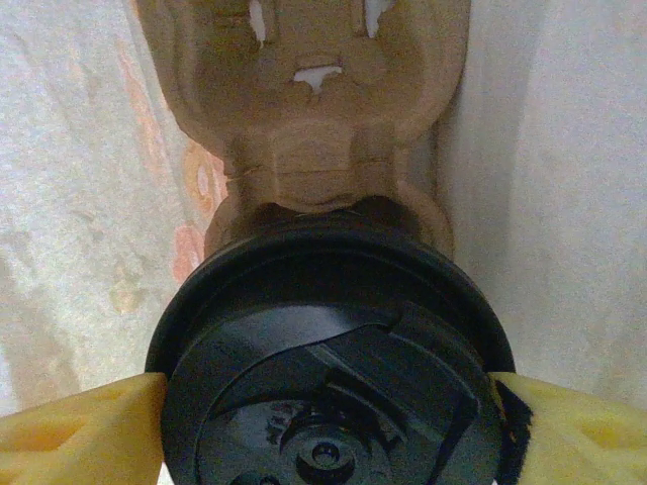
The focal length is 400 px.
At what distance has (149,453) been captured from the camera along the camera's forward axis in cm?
8.3

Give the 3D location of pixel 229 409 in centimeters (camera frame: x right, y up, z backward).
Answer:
(-1.7, -3.1, -7.4)

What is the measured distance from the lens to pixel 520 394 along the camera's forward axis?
0.08 m

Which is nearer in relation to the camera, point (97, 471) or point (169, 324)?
point (97, 471)

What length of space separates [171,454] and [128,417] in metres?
0.01

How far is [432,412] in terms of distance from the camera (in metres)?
0.07

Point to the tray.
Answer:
[302, 132]

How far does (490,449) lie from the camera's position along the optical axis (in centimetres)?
7.4

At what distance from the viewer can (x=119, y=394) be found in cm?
7.8

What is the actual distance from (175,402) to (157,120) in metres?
0.10

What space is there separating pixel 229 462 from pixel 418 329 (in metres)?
0.05

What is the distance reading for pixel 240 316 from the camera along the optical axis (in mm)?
69

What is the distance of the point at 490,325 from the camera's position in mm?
86

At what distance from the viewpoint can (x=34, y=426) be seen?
0.07 metres

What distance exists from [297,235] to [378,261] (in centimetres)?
1.7

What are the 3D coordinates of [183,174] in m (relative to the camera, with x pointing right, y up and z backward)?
(-0.052, 0.027, -0.152)
